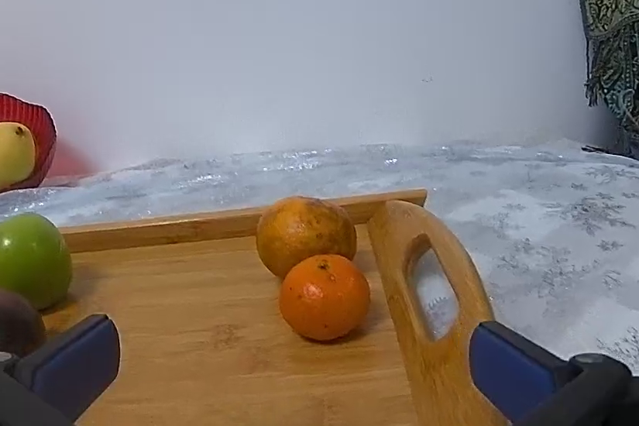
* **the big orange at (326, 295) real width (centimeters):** 4.1
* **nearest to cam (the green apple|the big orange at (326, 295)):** big orange
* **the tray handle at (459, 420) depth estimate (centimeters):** 18.6
